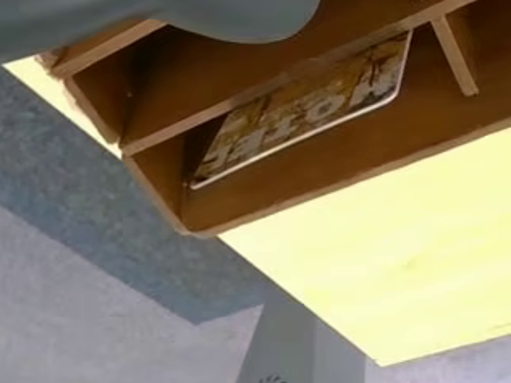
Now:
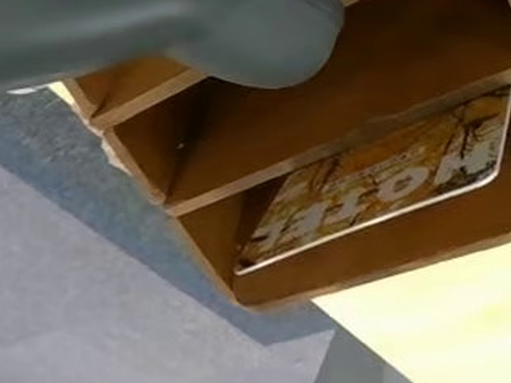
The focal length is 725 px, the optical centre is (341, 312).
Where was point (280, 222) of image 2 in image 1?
[226, 147]
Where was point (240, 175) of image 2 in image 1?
[186, 115]
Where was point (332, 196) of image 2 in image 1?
[268, 123]
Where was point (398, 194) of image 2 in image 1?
[322, 116]
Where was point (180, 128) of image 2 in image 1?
[129, 78]
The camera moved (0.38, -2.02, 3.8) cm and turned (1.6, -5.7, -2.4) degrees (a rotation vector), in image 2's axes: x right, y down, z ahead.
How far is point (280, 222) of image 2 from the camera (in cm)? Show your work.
In image 1: (226, 147)
Lens distortion: small
Corrected for the turn = (226, 147) rotated by (-1.6, 5.7, 2.4) degrees = (306, 167)
Disparity in y = 167 - 222 = -55 px
Pixels from centre = 167 - 312 = -145 px
Depth = (focal length × move down - pixels from centre × move ahead) / disparity = (725 × (-2.02) - (-145) × 3.8) / (-55) = (-1464.5 - (-551)) / (-55) = -913.5 / (-55) = 16.6 cm
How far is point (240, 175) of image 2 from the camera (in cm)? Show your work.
In image 1: (186, 115)
Lens distortion: small
Corrected for the turn = (186, 115) rotated by (-1.6, 5.7, 2.4) degrees = (269, 135)
Disparity in y = 135 - 175 = -40 px
Pixels from centre = 135 - 312 = -177 px
Depth = (focal length × move down - pixels from centre × move ahead) / disparity = (725 × (-2.02) - (-177) × 3.8) / (-40) = (-1464.5 - (-672.6)) / (-40) = -791.9 / (-40) = 19.8 cm
